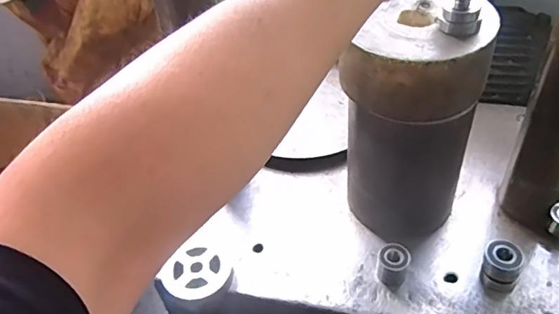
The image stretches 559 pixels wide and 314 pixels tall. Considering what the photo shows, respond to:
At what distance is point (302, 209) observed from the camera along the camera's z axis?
2.155 feet

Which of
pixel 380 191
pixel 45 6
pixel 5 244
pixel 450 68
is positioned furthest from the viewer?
pixel 45 6

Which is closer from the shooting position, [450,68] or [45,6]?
[450,68]

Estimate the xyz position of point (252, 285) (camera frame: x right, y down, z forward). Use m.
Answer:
(-0.031, 0.149, 0.580)

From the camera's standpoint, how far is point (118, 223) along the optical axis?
226mm

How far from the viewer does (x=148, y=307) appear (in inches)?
41.67

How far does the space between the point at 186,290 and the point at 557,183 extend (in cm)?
43.8

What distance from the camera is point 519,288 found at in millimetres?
553

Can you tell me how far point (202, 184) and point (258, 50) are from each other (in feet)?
0.25

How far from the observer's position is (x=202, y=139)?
0.24 meters

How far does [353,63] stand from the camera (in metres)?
0.47

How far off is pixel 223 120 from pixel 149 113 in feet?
0.12

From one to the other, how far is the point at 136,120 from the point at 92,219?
48 millimetres

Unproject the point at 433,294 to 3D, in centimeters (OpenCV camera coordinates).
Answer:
(17.0, 15.1, 55.4)

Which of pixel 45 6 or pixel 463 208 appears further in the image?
pixel 45 6

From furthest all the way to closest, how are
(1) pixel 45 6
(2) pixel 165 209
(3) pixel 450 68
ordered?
(1) pixel 45 6, (3) pixel 450 68, (2) pixel 165 209

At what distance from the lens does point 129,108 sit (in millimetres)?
229

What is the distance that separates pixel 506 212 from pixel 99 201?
54.0 cm

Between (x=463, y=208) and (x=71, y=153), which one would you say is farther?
(x=463, y=208)

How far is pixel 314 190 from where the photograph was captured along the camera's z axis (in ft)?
2.21

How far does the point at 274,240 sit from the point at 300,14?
1.277 ft

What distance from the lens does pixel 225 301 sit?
0.66 m

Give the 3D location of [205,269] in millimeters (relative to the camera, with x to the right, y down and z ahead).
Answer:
(-85, 129, 576)
